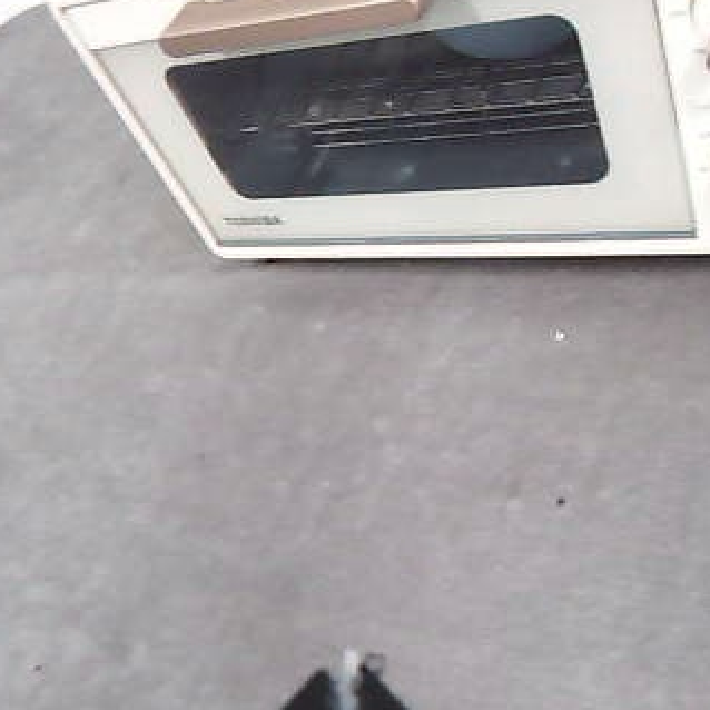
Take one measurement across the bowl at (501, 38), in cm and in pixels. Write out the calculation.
Actual span ≈ 5.9 cm
Edge pixels: (439, 38), (573, 38)
Span in pixels = 573 − 439 = 134 px
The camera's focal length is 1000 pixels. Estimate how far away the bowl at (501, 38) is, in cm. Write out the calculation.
Depth = focal length × actual span / span in pixels = 1000 × 5.9 / 134 = 44.0 cm
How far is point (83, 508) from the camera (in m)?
0.59
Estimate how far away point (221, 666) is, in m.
0.49
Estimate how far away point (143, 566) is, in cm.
54.6
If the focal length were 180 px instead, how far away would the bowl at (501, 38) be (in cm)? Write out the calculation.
Depth = focal length × actual span / span in pixels = 180 × 5.9 / 134 = 7.9 cm
